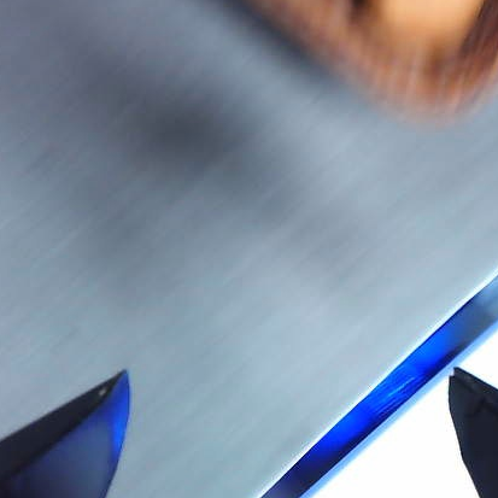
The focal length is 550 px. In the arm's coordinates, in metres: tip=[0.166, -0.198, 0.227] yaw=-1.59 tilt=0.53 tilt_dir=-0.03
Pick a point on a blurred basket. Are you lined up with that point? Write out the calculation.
Blurred basket: pixel (415, 50)
Spot straight below the gripper: (288, 377)
Offset right in the picture ~ 0.072 m
Offset up in the picture ~ 0.182 m
Picture right, in the arm's axes = (cos(yaw), sin(yaw)) = (cos(-1.59), sin(-1.59)) = (-0.019, -1.000)
Picture up, in the arm's axes = (-sin(yaw), cos(yaw)) = (1.000, -0.019)
Move = offset right * picture right + offset up * picture up = 0.072 * (-0.019, -1.000) + 0.182 * (1.000, -0.019) = (0.181, -0.075) m
Target = tip + move = (0.166, -0.198) + (0.181, -0.075) = (0.347, -0.273) m
Length of the move = sqrt(0.181**2 + (-0.075)**2) = 0.196 m
Lined up (within 0.02 m)? 0.196 >= 0.02, so no
